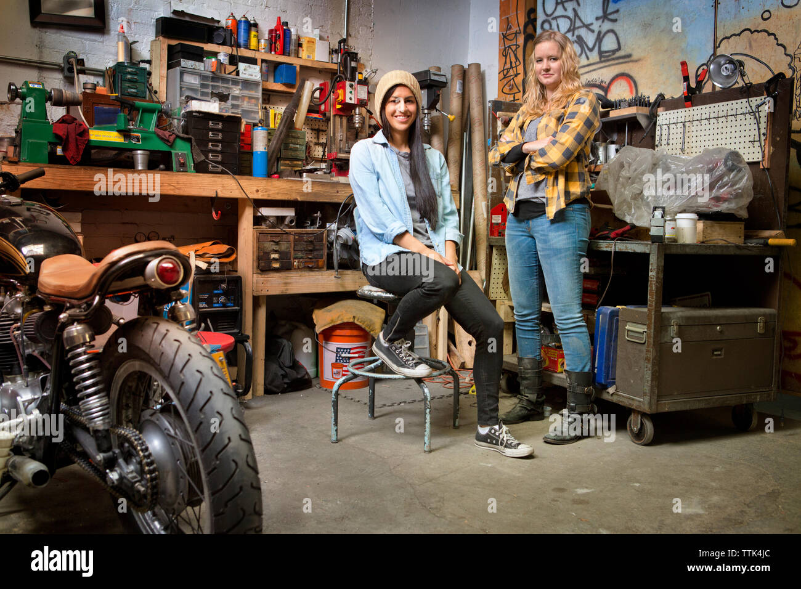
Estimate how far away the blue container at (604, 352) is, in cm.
283.6
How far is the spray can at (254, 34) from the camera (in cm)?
412.1
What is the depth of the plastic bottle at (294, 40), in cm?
433.6
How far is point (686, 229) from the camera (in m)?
2.775
